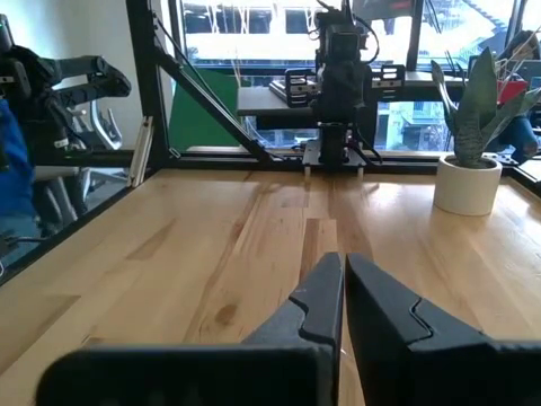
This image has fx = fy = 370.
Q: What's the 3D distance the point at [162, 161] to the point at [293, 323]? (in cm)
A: 78.3
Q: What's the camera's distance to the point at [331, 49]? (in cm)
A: 55.6
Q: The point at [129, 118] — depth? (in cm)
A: 375.9
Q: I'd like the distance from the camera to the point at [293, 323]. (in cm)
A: 6.4
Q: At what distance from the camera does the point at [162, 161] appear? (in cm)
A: 80.5
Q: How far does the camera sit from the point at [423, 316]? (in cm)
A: 6.4
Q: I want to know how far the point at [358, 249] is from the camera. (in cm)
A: 46.4
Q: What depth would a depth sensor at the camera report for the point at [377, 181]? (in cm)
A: 70.2
